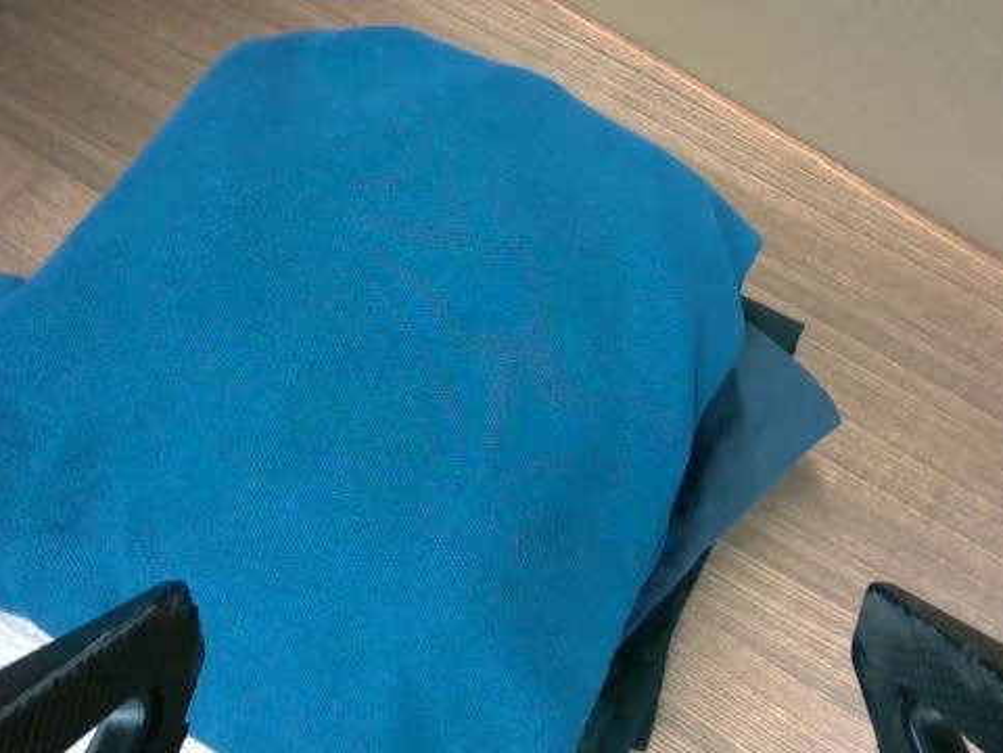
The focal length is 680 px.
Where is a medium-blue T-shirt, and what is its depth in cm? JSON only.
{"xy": [366, 358], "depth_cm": 19.6}
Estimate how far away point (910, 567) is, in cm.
35.2
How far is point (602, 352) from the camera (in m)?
0.209
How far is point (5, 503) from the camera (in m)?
0.187
